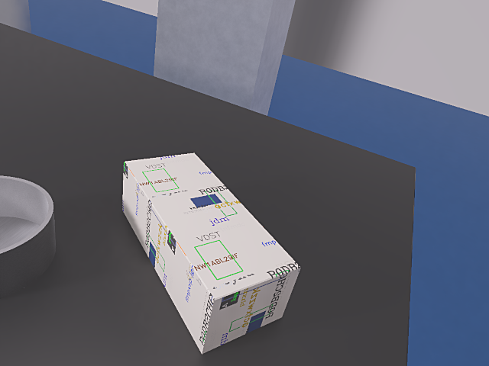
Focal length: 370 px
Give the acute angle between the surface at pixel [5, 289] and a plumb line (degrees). 2°
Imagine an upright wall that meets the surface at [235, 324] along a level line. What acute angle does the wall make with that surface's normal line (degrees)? 90°
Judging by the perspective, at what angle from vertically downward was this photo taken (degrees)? 58°
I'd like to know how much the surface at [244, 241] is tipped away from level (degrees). 0°
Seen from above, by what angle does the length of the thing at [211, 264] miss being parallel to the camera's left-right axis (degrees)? 57°
